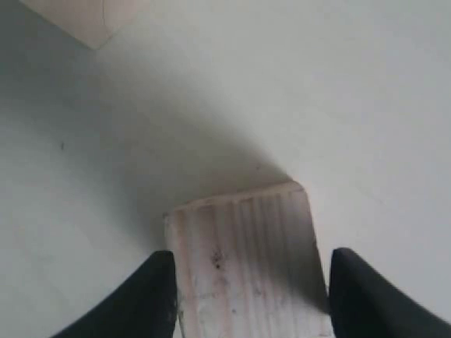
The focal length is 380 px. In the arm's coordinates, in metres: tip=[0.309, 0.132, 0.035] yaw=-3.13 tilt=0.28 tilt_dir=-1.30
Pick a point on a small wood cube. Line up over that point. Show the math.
Small wood cube: at (244, 273)
Spot straight below the gripper: (254, 272)
Error right in the picture ≈ -0.003 m
Error up in the picture ≈ -0.001 m
Picture right, in the arm's axes = (cos(yaw), sin(yaw)) = (cos(-3.13), sin(-3.13)) = (-1.000, -0.012)
Picture up, in the arm's axes = (-sin(yaw), cos(yaw)) = (0.012, -1.000)
Move = error right · picture right + error up · picture up = -0.003 · (-1.000, -0.012) + (-0.001) · (0.012, -1.000) = (0.003, 0.001) m
Target = tip + move = (0.309, 0.132) + (0.003, 0.001) = (0.312, 0.133) m
Distance to move = √(0.003² + 0.001²) = 0.003 m
Already lined up (within 0.02 m)? 0.003 < 0.02, so yes
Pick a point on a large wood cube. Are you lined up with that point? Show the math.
Large wood cube: at (86, 15)
Spot straight below the gripper: (254, 272)
Error right in the picture ≈ -0.069 m
Error up in the picture ≈ 0.091 m
Picture right, in the arm's axes = (cos(yaw), sin(yaw)) = (cos(-3.13), sin(-3.13)) = (-1.000, -0.012)
Picture up, in the arm's axes = (-sin(yaw), cos(yaw)) = (0.012, -1.000)
Move = error right · picture right + error up · picture up = -0.069 · (-1.000, -0.012) + 0.091 · (0.012, -1.000) = (0.070, -0.090) m
Target = tip + move = (0.309, 0.132) + (0.070, -0.090) = (0.379, 0.042) m
Distance to move = √(0.070² + (-0.090)²) = 0.114 m
Lined up (within 0.02 m)? 0.114 ≥ 0.02, so no
